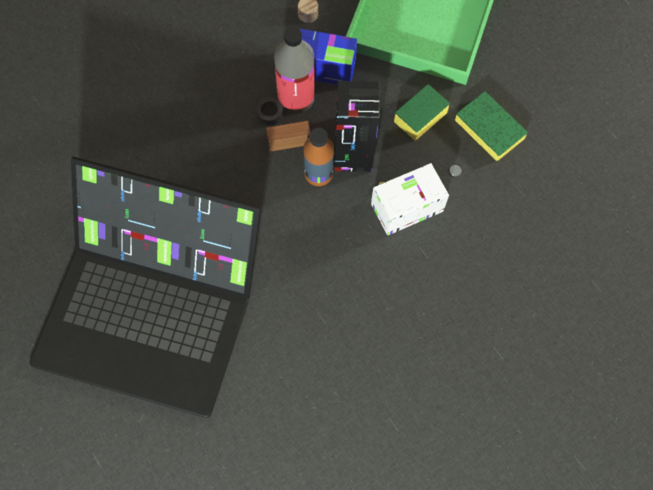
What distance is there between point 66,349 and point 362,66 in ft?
2.480

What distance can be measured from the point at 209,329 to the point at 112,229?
236mm

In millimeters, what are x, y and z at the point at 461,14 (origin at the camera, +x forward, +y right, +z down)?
(1679, 268, -457)

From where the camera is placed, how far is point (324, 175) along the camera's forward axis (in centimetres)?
150.9

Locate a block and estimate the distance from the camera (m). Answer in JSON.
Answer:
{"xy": [287, 135], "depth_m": 1.541}

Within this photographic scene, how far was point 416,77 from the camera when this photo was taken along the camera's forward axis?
1.630 metres

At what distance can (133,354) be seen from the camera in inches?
56.05

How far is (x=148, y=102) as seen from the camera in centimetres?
160.6

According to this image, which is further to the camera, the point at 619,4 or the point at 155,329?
the point at 619,4

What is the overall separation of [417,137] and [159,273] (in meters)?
0.532

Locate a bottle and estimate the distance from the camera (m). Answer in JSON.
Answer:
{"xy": [295, 72], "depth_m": 1.466}

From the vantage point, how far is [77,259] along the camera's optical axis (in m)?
1.482

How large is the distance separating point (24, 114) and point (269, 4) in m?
0.519

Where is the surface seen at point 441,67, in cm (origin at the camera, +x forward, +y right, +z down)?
(160.2, 21.7, -33.6)

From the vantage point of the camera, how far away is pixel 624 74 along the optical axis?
64.44 inches

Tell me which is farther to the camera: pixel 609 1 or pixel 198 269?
pixel 609 1

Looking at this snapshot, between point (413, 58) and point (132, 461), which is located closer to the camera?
point (132, 461)

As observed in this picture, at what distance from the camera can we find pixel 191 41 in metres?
1.655

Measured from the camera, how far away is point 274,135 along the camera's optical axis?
1.541 m
